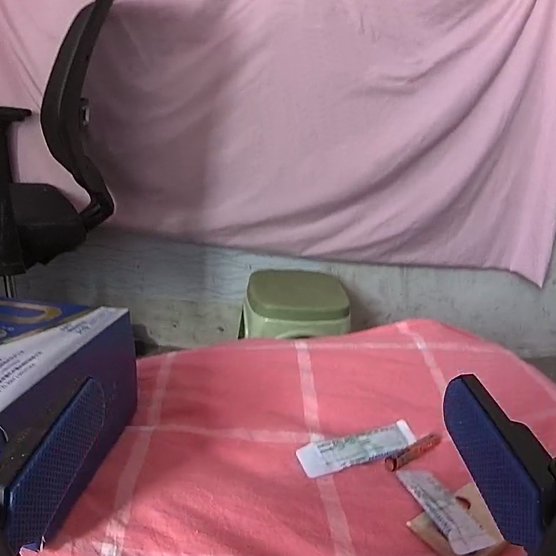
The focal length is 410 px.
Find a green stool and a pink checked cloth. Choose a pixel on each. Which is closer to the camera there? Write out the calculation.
Green stool: pixel (298, 310), depth ≈ 87.4 cm
Pink checked cloth: pixel (242, 531), depth ≈ 16.0 cm
Depths: 16.0 < 87.4
Closer: pink checked cloth
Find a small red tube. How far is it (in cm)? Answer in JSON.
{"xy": [411, 453], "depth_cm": 22.3}
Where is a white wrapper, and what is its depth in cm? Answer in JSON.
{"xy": [354, 450], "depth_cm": 22.6}
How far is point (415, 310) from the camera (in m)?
1.176
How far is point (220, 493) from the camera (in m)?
0.182
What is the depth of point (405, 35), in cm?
88.8
